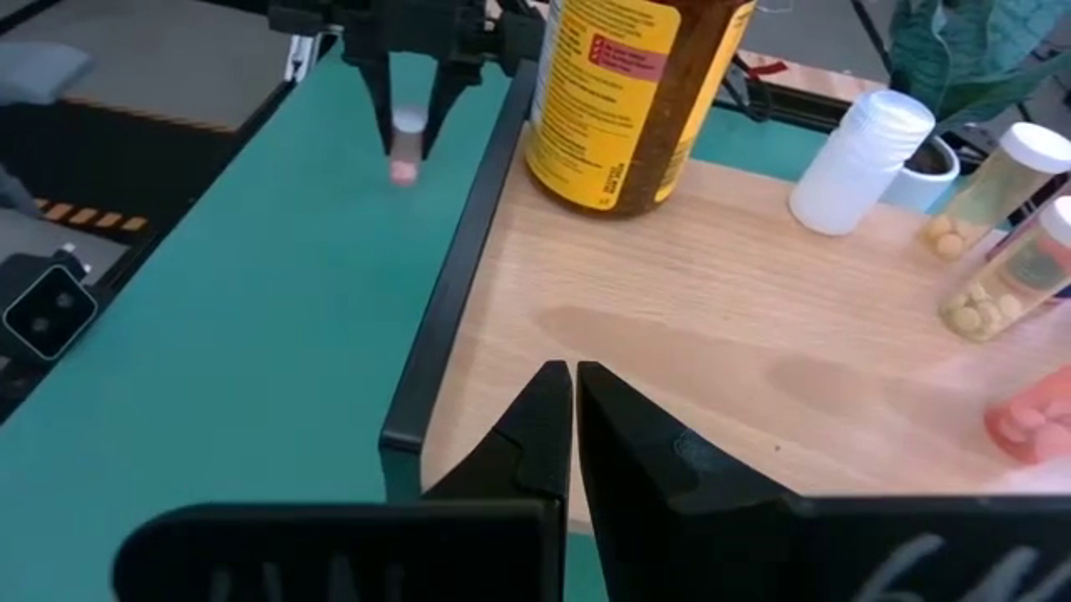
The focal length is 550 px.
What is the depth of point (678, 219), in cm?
24.9
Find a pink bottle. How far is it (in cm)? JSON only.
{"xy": [1028, 423], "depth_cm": 18.8}
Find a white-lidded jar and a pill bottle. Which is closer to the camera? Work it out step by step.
White-lidded jar: at (887, 124), depth ~ 22.1 cm
Pill bottle: at (638, 52), depth ~ 17.9 cm
Comparison: 17.9 < 22.1
Closer: pill bottle
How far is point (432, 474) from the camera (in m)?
0.158
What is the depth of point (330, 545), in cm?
3.5
